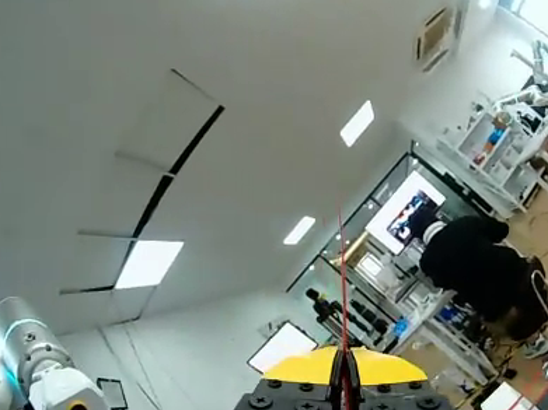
depth order the spot at (400, 333) vs the spot at (432, 9) - farther:
the spot at (432, 9)
the spot at (491, 189) distance from lens:
3.64m
line length the spot at (432, 9) to the spot at (370, 45):
1.18m
depth of the spot at (370, 45):
2.56m
the spot at (306, 157) z-depth:
3.41m
less depth (the spot at (275, 170) vs the spot at (188, 11)):
the spot at (188, 11)
